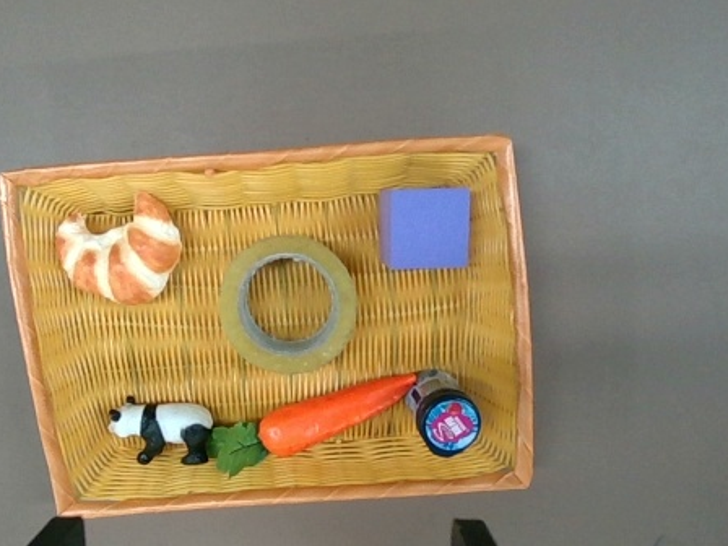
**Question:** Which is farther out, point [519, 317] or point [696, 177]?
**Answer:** point [696, 177]

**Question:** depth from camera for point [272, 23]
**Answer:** 534 mm

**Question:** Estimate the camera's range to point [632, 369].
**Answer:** 587 mm

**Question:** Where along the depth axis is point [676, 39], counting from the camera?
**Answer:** 566 mm

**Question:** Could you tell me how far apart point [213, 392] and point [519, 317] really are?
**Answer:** 268 mm

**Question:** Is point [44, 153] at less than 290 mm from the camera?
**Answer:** no

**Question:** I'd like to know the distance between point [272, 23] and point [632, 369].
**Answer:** 439 mm

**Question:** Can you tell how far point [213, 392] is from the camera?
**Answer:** 547 mm

